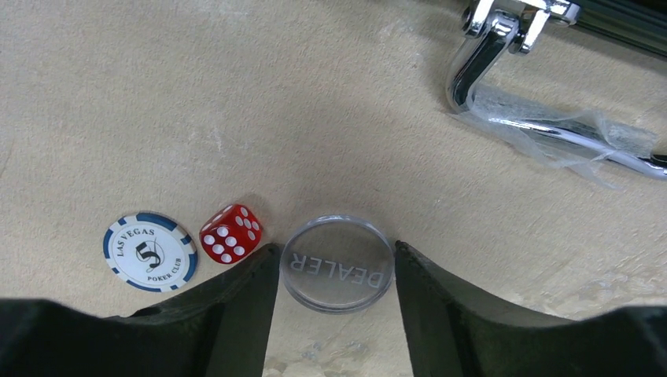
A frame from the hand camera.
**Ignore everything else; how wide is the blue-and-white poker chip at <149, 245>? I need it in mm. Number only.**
40

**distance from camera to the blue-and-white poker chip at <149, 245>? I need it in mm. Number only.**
147

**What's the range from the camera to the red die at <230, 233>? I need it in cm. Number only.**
12.8

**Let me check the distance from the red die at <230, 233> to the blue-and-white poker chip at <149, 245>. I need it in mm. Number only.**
46

